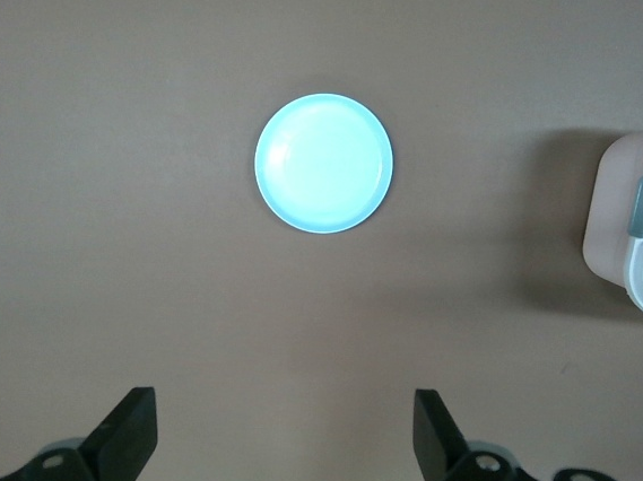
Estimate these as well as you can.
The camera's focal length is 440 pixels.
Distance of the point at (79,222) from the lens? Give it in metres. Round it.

Depth: 0.63 metres.

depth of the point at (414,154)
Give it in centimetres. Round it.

It's 60 centimetres away.

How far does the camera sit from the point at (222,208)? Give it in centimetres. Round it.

Approximately 62 centimetres.

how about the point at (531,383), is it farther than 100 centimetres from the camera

no

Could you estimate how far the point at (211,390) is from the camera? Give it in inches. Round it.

Roughly 26 inches.

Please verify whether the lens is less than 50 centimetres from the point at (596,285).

no

